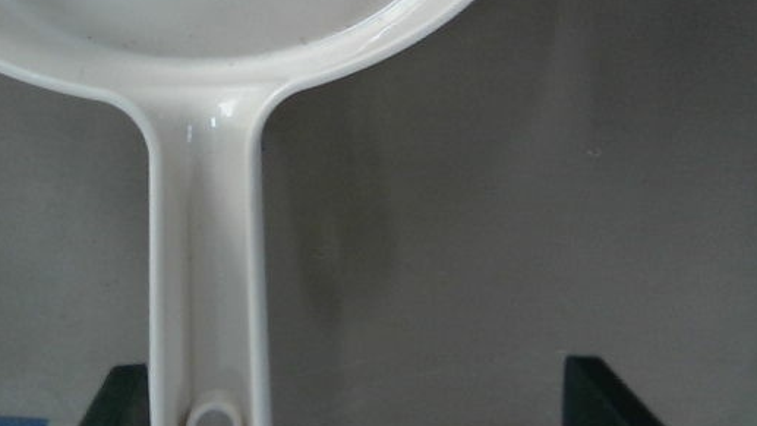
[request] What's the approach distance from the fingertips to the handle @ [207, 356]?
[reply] Roughly 2.3 inches.
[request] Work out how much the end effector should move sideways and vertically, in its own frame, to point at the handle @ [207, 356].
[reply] It's 1.7 inches to the left and 0.9 inches down in the gripper's frame.
